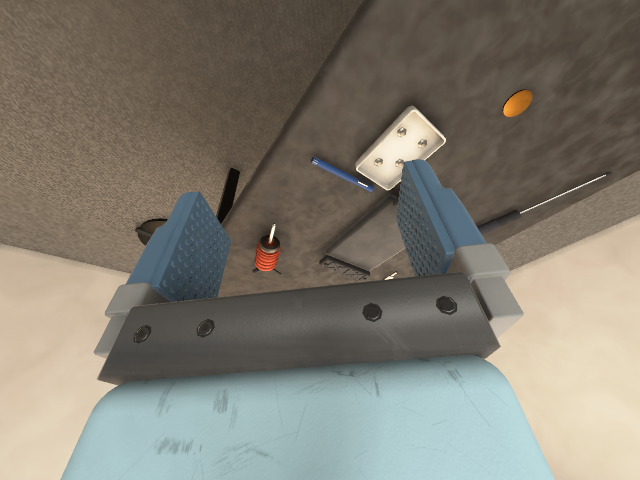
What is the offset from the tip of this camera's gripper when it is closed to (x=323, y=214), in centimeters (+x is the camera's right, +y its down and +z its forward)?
(1.8, -5.7, 60.1)

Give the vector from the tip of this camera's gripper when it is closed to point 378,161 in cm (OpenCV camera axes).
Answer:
(14.5, -16.7, 46.2)

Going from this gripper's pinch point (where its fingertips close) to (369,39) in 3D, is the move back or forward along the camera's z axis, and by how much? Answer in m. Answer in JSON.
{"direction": "forward", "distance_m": 0.289}

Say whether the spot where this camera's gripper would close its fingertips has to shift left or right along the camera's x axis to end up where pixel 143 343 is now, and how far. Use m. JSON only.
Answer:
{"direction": "left", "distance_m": 0.038}

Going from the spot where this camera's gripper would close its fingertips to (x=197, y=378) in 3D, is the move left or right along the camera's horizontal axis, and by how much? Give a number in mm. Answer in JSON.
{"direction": "left", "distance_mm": 22}

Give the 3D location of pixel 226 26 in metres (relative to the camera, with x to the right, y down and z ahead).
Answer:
(-0.368, -0.840, 0.990)

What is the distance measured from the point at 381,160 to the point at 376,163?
0.013 metres

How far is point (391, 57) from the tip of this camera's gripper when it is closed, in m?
0.454

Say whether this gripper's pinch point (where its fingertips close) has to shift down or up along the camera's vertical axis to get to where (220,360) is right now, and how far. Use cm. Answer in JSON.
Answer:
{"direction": "down", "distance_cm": 4.6}

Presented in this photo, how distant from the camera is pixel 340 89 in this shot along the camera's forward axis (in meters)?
0.476

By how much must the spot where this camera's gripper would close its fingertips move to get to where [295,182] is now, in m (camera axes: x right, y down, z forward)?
(-0.054, -0.128, 0.506)

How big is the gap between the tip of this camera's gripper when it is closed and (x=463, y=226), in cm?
7.3

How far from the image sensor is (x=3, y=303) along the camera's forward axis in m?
1.698

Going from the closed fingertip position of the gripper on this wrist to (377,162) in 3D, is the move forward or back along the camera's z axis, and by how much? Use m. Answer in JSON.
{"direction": "forward", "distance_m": 0.462}

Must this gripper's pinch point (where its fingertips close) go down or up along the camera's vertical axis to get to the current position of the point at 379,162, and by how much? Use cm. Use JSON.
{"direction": "up", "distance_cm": 16.4}

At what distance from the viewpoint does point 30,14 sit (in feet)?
3.045

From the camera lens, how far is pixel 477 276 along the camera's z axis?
0.231 ft

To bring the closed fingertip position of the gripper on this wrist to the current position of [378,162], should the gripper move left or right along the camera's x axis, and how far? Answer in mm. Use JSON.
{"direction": "right", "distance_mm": 145}
